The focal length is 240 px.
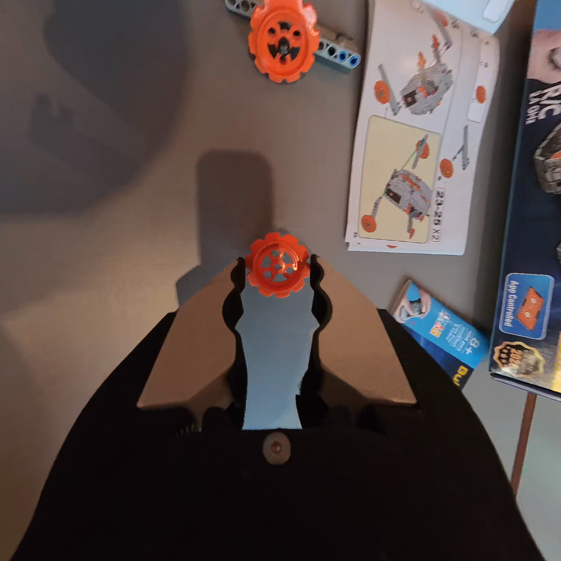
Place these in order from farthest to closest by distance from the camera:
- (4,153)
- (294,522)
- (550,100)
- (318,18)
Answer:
(550,100), (318,18), (4,153), (294,522)

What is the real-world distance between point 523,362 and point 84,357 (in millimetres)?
330

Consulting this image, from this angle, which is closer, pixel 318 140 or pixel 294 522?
pixel 294 522

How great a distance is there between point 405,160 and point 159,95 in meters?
0.179

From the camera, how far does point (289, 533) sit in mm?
40

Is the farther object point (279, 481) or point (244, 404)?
point (244, 404)

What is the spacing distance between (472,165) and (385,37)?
0.418 feet

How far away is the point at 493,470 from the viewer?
50 mm

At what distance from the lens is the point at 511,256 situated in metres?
0.205

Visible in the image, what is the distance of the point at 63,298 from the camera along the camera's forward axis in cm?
13.8

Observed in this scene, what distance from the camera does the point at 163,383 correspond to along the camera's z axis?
0.220ft

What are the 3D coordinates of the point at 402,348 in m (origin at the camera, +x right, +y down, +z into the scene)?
(0.039, 0.022, 0.077)

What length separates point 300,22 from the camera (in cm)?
13.1

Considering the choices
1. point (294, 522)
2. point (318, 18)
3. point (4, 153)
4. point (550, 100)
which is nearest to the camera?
point (294, 522)

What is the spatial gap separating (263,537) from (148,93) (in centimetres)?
19.4

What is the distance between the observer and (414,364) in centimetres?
7.2

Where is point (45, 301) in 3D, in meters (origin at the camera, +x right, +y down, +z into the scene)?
(-0.132, 0.012, 0.136)

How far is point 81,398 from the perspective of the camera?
14.7 cm

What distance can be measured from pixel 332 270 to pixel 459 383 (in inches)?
8.84

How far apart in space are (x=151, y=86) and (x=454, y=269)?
0.892ft

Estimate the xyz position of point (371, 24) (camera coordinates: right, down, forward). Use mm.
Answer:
(62, -174, 163)

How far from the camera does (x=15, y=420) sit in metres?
0.139

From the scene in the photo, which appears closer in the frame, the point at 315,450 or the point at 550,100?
the point at 315,450
